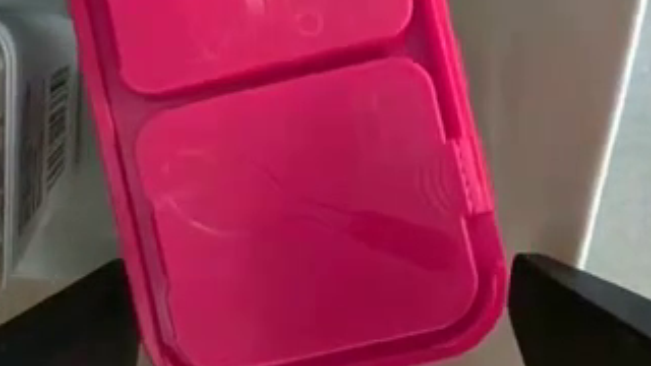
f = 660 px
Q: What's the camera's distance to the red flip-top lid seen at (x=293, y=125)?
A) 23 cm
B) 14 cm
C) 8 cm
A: C)
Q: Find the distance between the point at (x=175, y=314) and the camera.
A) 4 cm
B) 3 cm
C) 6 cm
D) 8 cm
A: D)
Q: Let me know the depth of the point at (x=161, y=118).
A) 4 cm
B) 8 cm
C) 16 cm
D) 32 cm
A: B)
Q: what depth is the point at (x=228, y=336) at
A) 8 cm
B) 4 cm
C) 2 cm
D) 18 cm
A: A)
